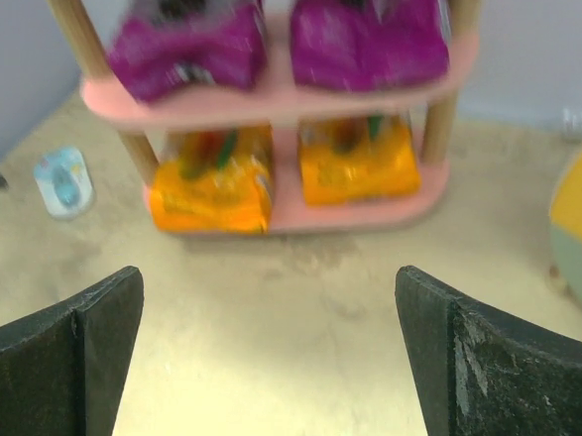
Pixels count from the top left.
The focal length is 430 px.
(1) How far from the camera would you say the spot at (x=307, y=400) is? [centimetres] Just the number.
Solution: 39.9
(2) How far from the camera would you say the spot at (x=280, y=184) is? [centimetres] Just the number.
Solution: 53.9
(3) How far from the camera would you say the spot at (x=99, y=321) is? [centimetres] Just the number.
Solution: 10.8
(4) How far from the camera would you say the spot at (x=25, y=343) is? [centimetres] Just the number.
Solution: 7.8
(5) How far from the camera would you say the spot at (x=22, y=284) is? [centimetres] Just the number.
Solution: 52.6
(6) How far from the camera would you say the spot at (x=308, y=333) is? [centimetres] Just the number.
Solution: 44.2
